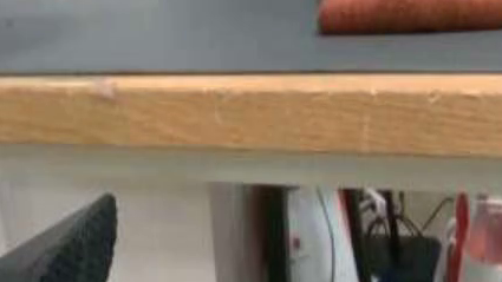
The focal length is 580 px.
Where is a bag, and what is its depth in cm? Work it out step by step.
Location: (321, 260)
Edges: (289, 258), (353, 253)
Apparent size = √((353 - 289)² + (258 - 253)²) = 64 px
Actual size ≈ 13.9 cm
Distance from the camera = focal length × actual size / apparent size = 580 × 13.9 / 64 = 126.0 cm
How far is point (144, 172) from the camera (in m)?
0.268
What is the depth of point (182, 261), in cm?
107.6
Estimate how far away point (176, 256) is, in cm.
107.5
